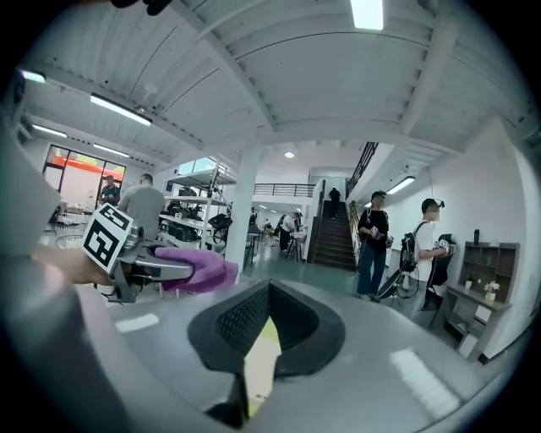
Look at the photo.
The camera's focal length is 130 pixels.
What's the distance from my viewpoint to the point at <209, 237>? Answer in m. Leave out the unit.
1.78
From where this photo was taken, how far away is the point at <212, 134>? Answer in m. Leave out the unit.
2.31
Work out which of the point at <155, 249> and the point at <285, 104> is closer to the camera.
point at <155, 249>
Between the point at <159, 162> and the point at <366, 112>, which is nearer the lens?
point at <366, 112>
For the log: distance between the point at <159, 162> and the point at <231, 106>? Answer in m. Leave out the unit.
4.35
